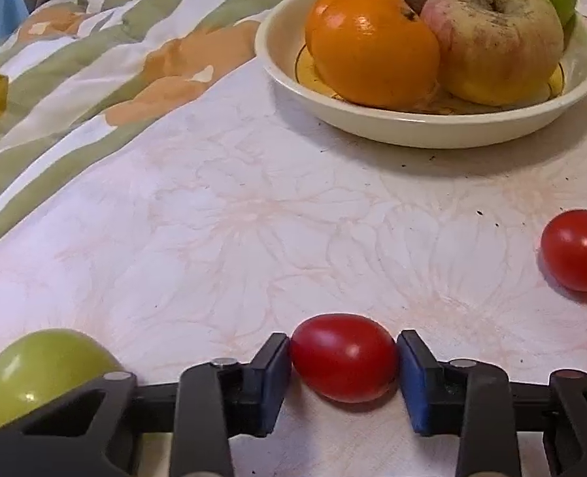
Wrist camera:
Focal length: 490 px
Prompt: Is the spot at (501, 257) nearer the camera than the loose green apple located at (44, 379), or is it the reverse? Reply in plain English.
Response: The closer one is the loose green apple located at (44, 379).

Prompt: From this vantage point, how far off is the red tomato located at (346, 357)? Reply in plain English.
Response: Approximately 5.3 inches.

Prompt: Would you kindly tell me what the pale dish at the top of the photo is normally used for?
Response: Holding or serving food

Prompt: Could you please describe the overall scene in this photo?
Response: A dark gripper is reaching over a pale surface, with a small red fruit that looks like a tomato between its fingertips. A similar red fruit lies at the right edge, and a round green fruit is at the lower left. At the top there is a pale dish of fruit, along with a striped cloth in green, orange and white.

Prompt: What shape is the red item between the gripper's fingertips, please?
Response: It is a smooth, slightly elongated oval.

Prompt: How far is the spot at (125, 60) from the red tomato located at (346, 357)? Reply in plain English.
Response: Approximately 27.0 inches.

